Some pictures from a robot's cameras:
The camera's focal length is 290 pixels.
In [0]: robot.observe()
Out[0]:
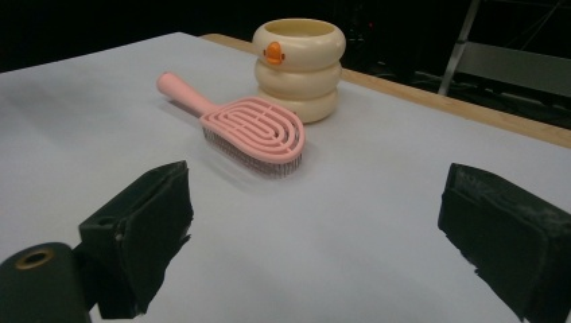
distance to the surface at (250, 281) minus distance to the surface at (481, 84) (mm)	-1612
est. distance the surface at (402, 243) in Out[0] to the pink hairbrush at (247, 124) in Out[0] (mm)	174
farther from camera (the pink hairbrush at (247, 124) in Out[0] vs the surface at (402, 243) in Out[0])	pink hairbrush at (247, 124) in Out[0]
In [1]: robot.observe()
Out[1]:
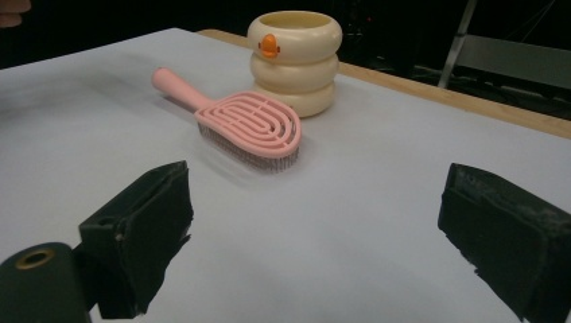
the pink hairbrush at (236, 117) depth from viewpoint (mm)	287
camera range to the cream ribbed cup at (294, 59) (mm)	294
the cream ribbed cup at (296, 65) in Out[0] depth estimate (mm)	298
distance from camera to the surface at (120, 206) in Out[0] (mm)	66
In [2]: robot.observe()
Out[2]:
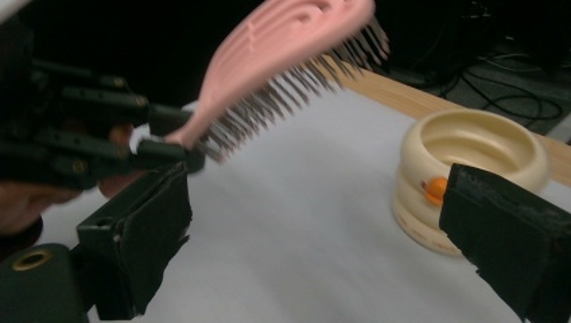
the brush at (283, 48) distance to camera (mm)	125
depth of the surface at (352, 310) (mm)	241
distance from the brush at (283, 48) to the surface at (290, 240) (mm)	214
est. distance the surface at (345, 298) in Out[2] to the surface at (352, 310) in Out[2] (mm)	11
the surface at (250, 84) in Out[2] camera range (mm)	132
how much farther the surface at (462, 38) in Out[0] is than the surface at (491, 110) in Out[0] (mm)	998
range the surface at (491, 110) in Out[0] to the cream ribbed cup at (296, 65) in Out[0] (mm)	315
